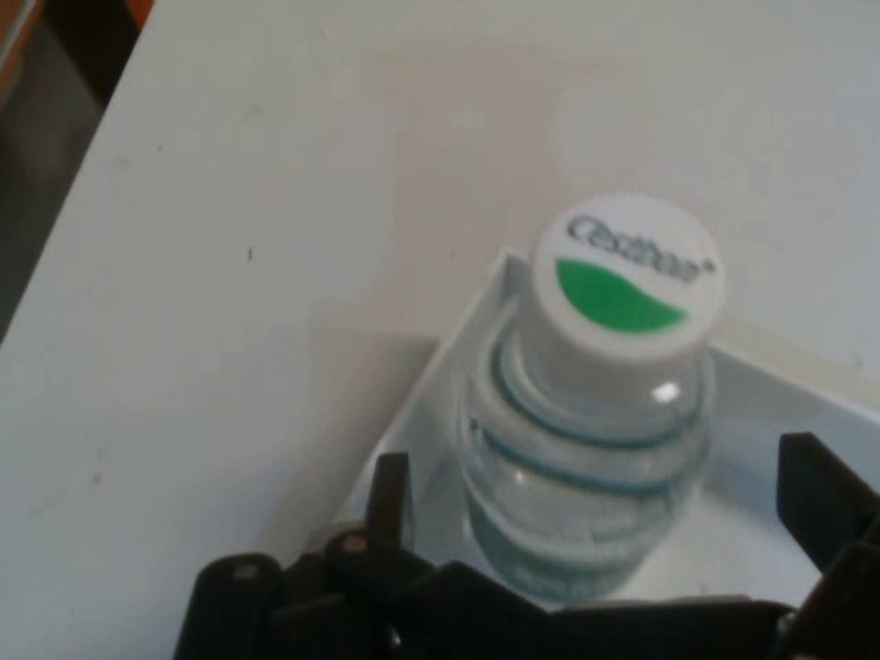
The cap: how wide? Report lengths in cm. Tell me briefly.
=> Roughly 3.6cm.
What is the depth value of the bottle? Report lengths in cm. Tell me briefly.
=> It's about 16.9cm away.
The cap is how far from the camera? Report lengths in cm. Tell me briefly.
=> The cap sits about 15.0cm away.
